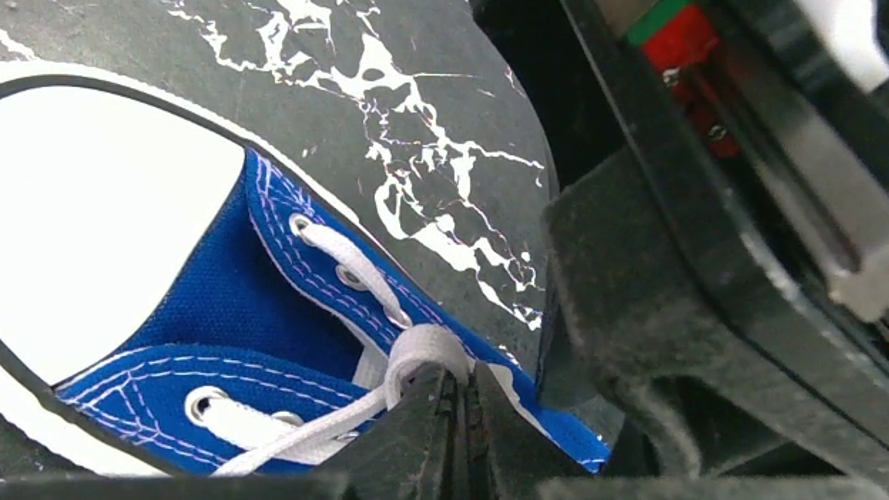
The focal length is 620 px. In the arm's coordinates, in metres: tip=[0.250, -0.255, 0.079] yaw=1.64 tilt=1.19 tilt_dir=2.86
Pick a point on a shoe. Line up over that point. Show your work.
Shoe: pixel (167, 305)
Spot straight below the gripper: (459, 371)
Error right in the picture ≈ -0.061 m
Error up in the picture ≈ 0.011 m
Picture right, in the arm's axes = (cos(yaw), sin(yaw)) = (cos(1.64), sin(1.64)) = (-0.069, 0.998)
Picture up, in the arm's axes = (-sin(yaw), cos(yaw)) = (-0.998, -0.069)
Move = error right * picture right + error up * picture up = -0.061 * (-0.069, 0.998) + 0.011 * (-0.998, -0.069) = (-0.007, -0.062) m
Goal = tip + move = (0.250, -0.255) + (-0.007, -0.062) = (0.243, -0.317) m
Length of the move = sqrt((-0.007)^2 + (-0.062)^2) = 0.062 m
Already lined up (within 0.02 m)? 0.062 >= 0.02, so no
